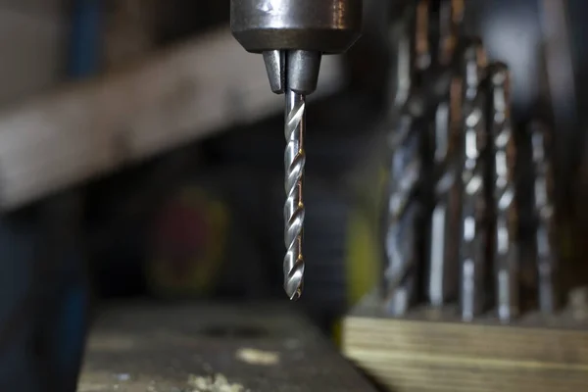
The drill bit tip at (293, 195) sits 315 mm from the camera.
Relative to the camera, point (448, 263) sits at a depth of 423 mm.
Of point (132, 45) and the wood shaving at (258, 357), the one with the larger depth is point (132, 45).
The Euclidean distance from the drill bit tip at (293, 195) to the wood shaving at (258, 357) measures 108 mm.
